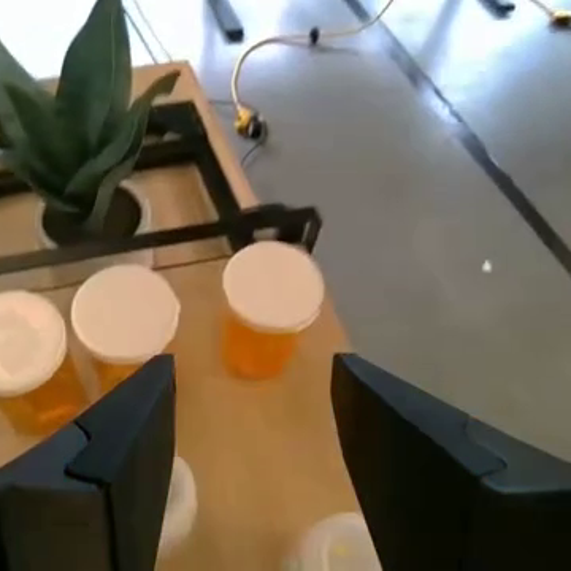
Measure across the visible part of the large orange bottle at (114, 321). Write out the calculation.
Physical size ≈ 4.4 cm
Edge pixels: (82, 344), (170, 285)
Size in pixels = sqrt((170 - 82)^2 + (344 - 285)^2) = 106 px
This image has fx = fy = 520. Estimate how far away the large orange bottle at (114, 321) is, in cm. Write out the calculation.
Distance = focal length * physical size / size in pixels = 520 * 4.4 / 106 = 21.6 cm
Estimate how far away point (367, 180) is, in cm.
179.7
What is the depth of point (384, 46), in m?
2.26
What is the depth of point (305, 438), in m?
0.26
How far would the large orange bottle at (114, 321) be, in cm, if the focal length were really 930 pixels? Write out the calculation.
Distance = focal length * physical size / size in pixels = 930 * 4.4 / 106 = 38.6 cm
